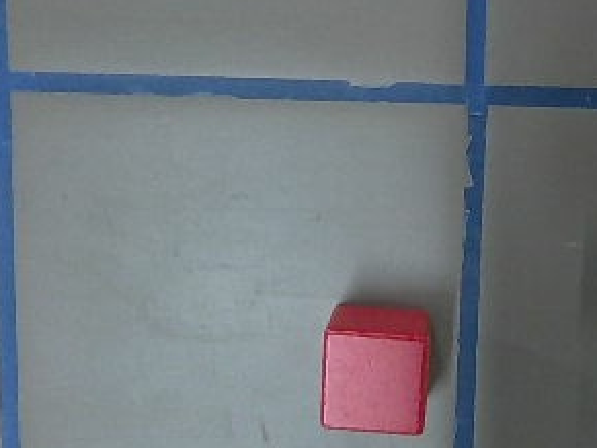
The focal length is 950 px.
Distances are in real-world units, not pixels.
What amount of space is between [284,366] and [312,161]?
0.11m

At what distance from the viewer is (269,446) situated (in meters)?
0.51

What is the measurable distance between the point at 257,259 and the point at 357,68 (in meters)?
0.11

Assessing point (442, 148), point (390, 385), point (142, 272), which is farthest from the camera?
point (142, 272)

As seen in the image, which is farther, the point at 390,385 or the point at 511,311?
the point at 511,311

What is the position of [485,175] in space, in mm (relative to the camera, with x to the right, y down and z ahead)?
(93, -24, 470)

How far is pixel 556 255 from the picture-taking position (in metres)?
0.47

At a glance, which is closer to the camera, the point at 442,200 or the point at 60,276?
the point at 442,200

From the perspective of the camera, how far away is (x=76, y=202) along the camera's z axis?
50.0 cm

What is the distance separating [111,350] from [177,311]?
41 millimetres

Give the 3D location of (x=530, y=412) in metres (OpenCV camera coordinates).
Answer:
(0.120, 0.098, 0.485)

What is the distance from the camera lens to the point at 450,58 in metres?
0.46

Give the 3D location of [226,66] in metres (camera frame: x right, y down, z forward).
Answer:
(-0.035, -0.078, 0.480)

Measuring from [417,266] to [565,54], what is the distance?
128 mm

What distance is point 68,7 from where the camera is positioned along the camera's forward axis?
0.49 meters

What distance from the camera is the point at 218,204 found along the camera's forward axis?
49.1 centimetres

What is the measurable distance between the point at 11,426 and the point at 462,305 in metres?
0.25

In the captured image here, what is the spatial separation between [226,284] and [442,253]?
0.11m

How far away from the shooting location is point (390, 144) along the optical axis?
0.47 metres

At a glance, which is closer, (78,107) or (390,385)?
(390,385)

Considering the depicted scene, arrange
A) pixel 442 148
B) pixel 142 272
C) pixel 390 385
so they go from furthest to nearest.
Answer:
1. pixel 142 272
2. pixel 442 148
3. pixel 390 385

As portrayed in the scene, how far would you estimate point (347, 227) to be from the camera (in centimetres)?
48.4

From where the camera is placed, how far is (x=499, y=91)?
46.3 centimetres
